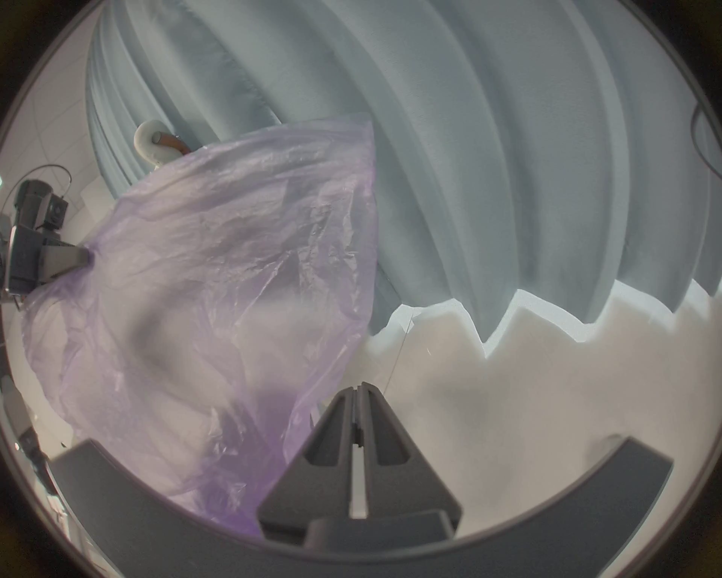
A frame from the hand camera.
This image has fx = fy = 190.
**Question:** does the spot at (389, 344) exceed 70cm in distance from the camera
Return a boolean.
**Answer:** False

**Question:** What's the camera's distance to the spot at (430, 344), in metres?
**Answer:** 0.390m.

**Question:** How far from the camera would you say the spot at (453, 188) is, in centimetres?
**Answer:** 16.0cm.

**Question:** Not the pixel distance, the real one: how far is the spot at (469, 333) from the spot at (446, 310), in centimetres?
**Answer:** 8.1cm.

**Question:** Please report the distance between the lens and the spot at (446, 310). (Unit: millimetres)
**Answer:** 420mm.

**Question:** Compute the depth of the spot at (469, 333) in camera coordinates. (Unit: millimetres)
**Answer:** 354mm.

